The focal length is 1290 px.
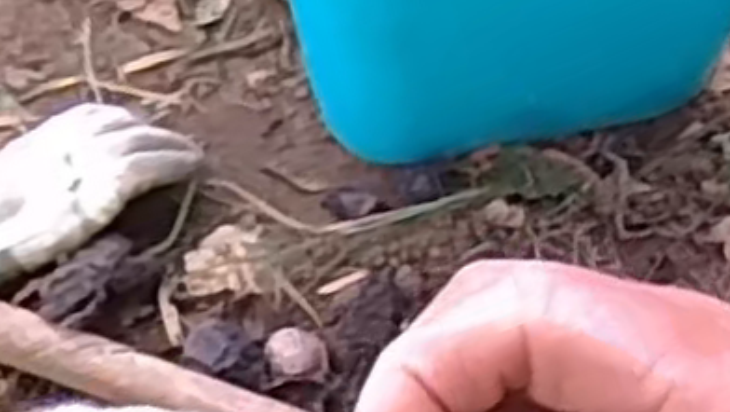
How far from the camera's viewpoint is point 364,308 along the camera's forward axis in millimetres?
762

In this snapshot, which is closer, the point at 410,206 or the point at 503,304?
the point at 503,304

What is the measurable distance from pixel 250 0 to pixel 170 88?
0.087 m

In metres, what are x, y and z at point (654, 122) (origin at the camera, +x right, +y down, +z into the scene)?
(0.193, -0.056, 0.849)

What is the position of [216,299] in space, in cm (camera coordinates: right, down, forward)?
(-9.1, 5.7, 79.8)

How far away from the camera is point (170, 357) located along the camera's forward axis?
75.5 centimetres

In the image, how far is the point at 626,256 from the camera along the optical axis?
0.787 m

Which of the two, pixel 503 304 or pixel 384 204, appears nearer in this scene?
pixel 503 304

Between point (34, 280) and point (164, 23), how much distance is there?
228 millimetres

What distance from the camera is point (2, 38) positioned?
90.5 centimetres

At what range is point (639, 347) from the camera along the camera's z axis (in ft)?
0.656

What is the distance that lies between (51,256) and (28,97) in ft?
0.509

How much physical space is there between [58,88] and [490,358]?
730 millimetres

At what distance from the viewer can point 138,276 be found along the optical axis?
777mm

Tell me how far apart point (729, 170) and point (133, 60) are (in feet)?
1.348

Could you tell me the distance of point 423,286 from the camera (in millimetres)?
780

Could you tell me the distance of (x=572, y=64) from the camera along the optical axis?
804 mm

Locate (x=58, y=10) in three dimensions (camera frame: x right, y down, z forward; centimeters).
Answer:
(-21.6, -13.8, 92.2)

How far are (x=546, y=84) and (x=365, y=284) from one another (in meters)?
0.174

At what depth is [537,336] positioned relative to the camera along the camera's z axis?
201mm
